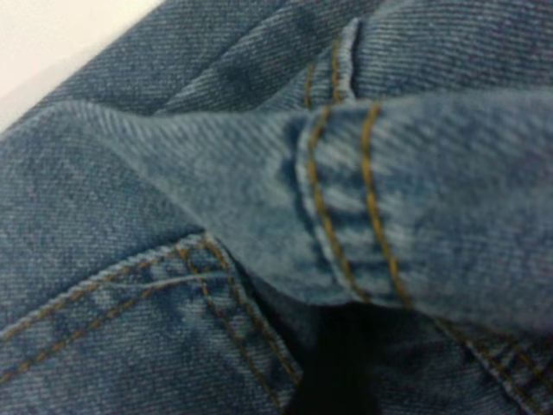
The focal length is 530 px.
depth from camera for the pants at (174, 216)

Maybe 10.3 cm.

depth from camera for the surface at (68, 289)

Maybe 10.2 cm.

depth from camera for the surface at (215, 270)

Maybe 10.0 cm.

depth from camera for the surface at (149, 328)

Maybe 10.0 cm.

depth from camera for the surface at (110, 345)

Maybe 10.0 cm.

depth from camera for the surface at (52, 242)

Maybe 10.4 cm.

